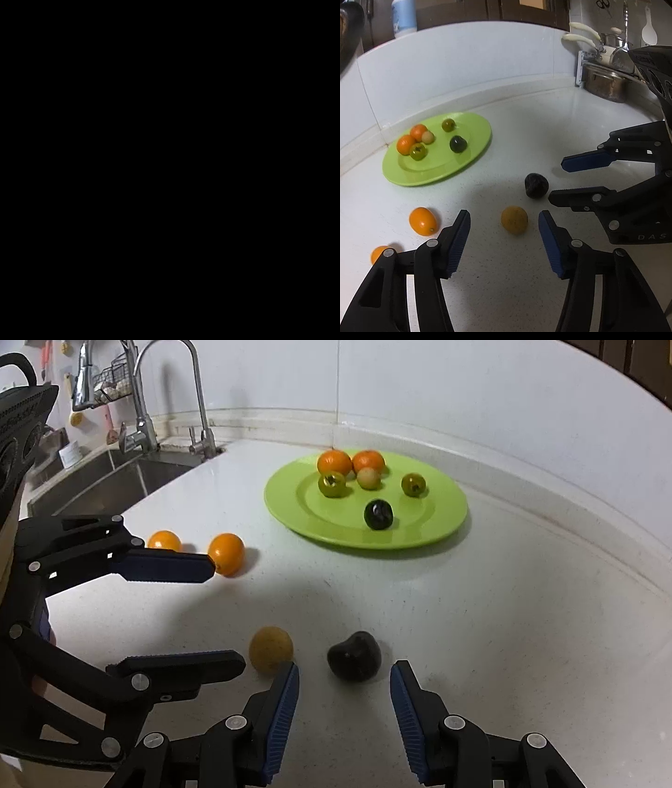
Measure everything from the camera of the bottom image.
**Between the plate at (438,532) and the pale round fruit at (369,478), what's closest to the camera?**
plate

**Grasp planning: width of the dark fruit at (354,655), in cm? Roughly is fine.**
3

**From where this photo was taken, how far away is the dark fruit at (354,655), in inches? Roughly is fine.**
6

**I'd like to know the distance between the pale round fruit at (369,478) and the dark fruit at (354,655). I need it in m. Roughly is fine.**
0.22

